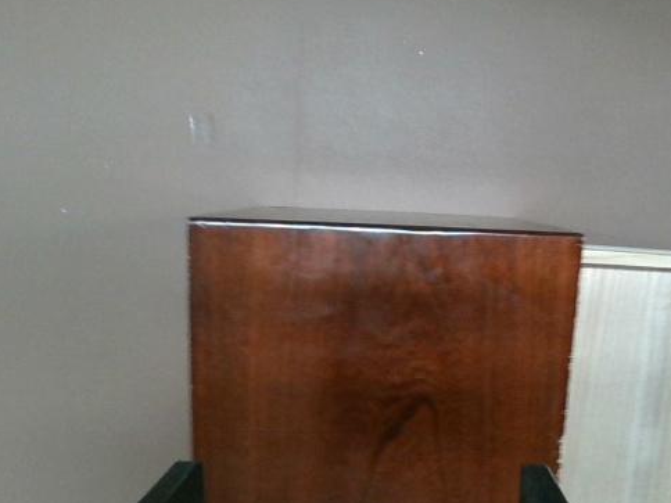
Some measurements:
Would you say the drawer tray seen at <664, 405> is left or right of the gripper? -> Right
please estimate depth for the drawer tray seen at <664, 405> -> ~47.0 cm
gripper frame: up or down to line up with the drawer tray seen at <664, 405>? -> Down
